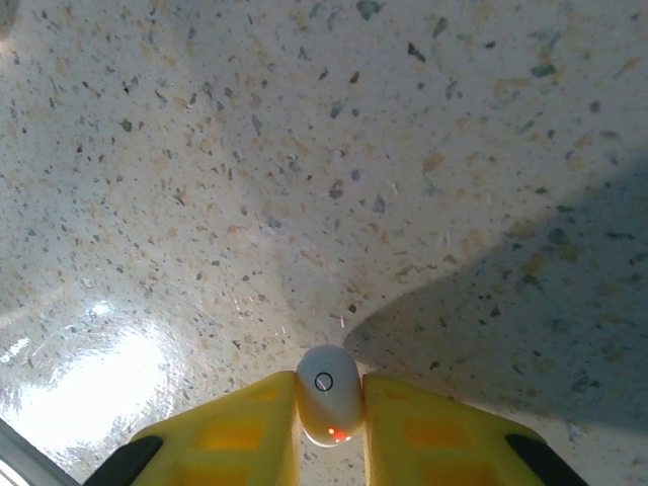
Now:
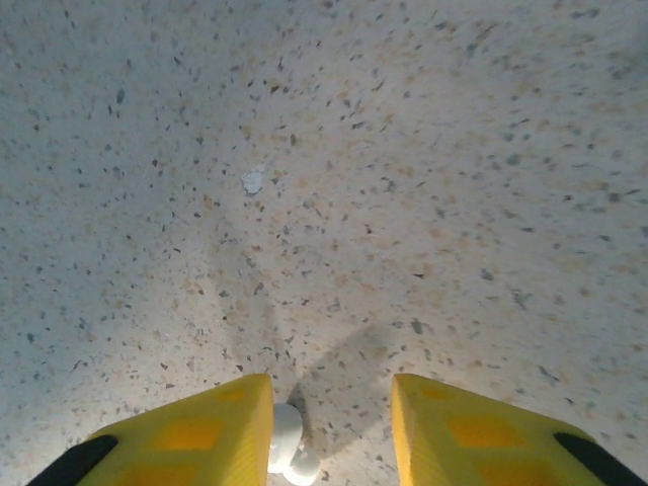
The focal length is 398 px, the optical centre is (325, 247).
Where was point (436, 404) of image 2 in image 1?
on the gripper
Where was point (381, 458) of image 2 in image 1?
[45, 14]
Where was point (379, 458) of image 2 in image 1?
[43, 14]
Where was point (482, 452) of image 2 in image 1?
on the gripper
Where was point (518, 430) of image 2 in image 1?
on the gripper
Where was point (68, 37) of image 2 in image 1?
out of view
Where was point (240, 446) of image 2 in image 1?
on the gripper
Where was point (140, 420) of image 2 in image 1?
on the gripper
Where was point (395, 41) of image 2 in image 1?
out of view
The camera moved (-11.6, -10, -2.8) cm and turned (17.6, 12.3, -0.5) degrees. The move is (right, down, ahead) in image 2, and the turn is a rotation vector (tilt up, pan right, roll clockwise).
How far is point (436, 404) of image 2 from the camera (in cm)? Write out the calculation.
Same point in image 1: it moves with the camera, so can't triangulate
Estimated depth ≈ 7.3 cm
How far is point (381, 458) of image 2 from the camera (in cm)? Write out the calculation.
Same point in image 1: (45, 14)
Lens distortion: small
Without the rotation = (45, 14) rotated by (-17.6, -12.3, 0.5) degrees = (-53, 128)
Disparity in x = -53 − 381 = -434 px
Pixels from centre = -53 − 325 = -378 px
Depth = (focal length × move right − pixels from centre × move ahead) ÷ disparity = (398 × (-11.6) − (-378) × (-2.8)) ÷ (-434) = (-4616.8 − 1058.4) ÷ (-434) = -5675.2 ÷ (-434) = 13.1 cm
